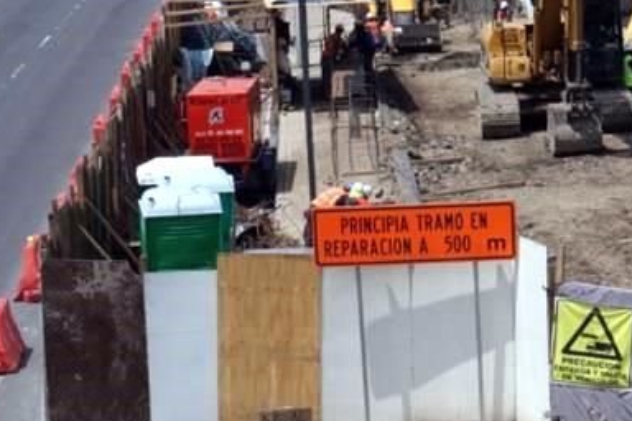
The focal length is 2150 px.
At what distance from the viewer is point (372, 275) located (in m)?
20.5

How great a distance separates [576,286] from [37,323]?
836 centimetres

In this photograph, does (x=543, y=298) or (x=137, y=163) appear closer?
(x=543, y=298)

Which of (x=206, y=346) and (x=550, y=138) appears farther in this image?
(x=550, y=138)

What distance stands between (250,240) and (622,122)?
9443mm

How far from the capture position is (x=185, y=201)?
80.6ft

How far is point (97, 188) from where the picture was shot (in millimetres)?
26291

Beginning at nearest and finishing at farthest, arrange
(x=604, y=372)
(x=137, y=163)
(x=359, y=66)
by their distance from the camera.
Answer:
(x=604, y=372) < (x=137, y=163) < (x=359, y=66)

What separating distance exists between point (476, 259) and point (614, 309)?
182 centimetres

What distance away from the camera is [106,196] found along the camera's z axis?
2698 centimetres

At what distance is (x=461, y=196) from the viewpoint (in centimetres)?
3216

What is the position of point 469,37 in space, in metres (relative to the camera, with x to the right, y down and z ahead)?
(3.67, -4.15, 51.36)

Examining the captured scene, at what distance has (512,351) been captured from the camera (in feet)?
66.7

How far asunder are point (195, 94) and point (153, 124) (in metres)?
1.19

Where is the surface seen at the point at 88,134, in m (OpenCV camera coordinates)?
(-4.00, -1.35, 38.37)

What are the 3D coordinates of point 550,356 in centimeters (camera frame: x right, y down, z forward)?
(214, 133, 1957)

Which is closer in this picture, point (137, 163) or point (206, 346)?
point (206, 346)

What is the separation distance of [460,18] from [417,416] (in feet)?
117

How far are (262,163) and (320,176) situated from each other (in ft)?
3.09

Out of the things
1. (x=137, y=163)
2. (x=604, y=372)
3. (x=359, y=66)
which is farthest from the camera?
(x=359, y=66)

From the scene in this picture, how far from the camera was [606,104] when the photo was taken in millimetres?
35662

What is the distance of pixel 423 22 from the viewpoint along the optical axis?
2001 inches

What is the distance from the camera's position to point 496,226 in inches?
796
